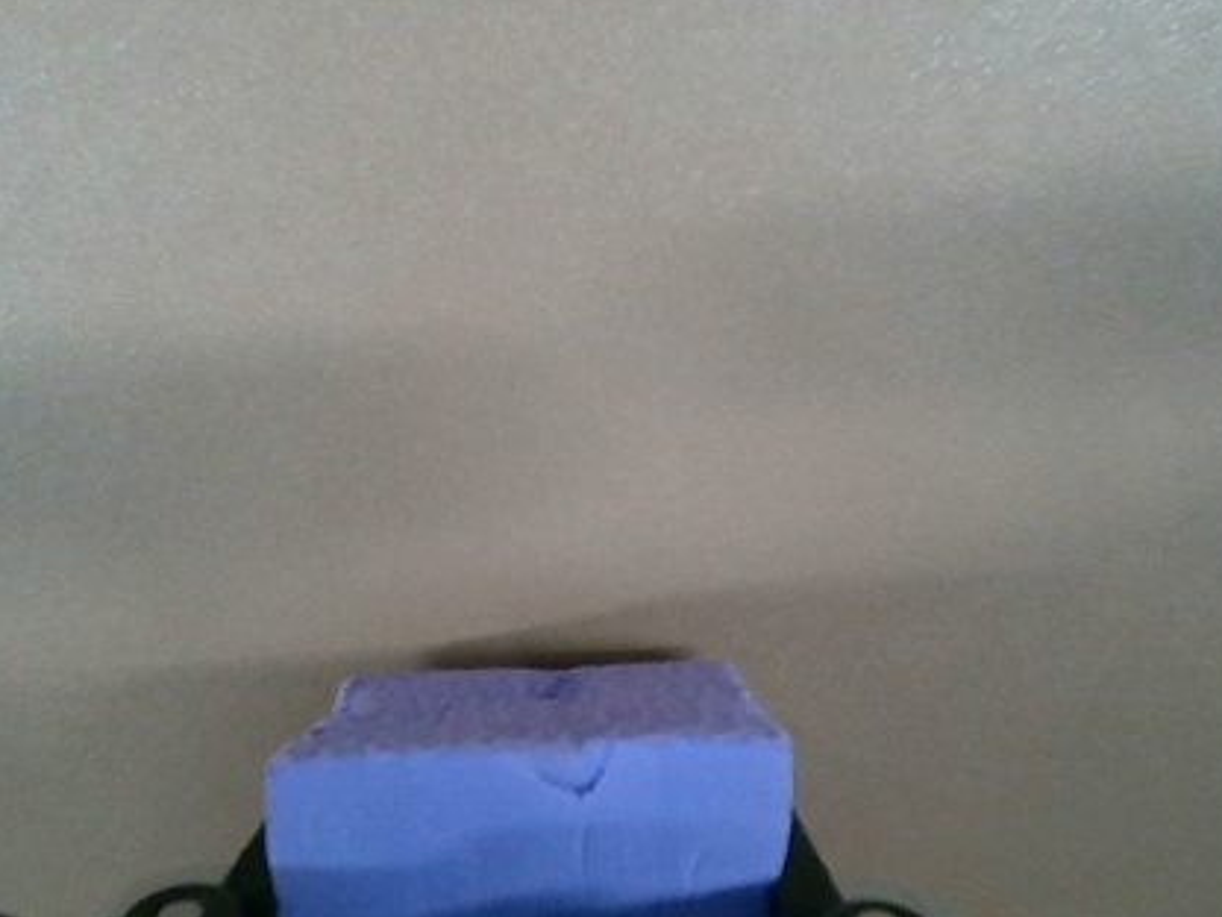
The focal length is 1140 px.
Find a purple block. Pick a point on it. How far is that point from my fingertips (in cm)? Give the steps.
Where the fingertips would meet: at (542, 848), depth ~ 16.4 cm
Purple block: at (524, 859), depth ~ 12.6 cm
Ahead = object depth - fingertip depth = 12.6 - 16.4 = -3.8 cm
Right of the fingertips ~ 0.0 cm
Down from the fingertips ~ -1.3 cm
Distance = sqrt(ahead**2 + right**2 + down**2) = sqrt((-3.8)**2 + 0.0**2 + (-1.3)**2) = 4.0 cm
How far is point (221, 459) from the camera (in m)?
0.176
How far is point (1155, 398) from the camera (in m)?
0.179
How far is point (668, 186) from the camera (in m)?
0.171
